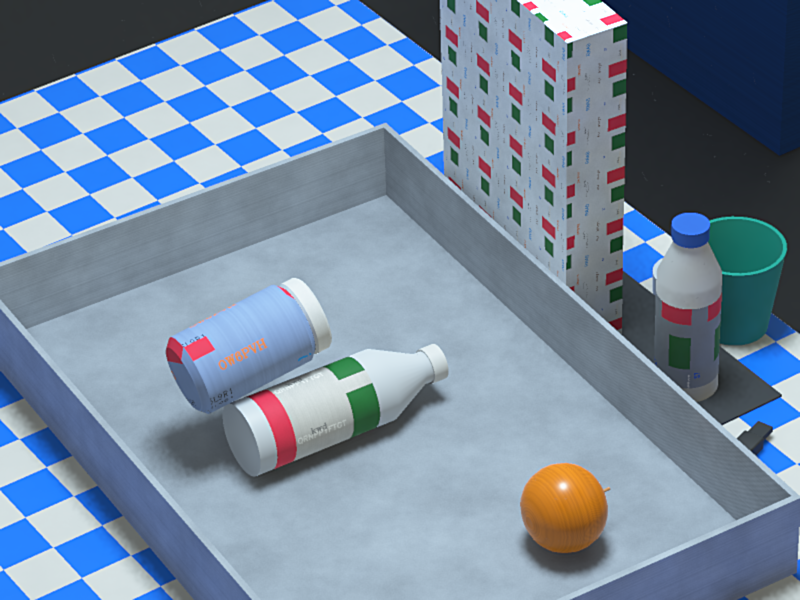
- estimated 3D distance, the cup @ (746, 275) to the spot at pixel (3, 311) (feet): 2
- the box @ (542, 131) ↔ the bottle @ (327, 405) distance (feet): 1
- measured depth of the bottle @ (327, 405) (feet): 9
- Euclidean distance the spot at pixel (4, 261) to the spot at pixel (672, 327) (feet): 2
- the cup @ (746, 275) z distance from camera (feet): 9
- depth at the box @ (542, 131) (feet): 9
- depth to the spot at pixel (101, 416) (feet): 8
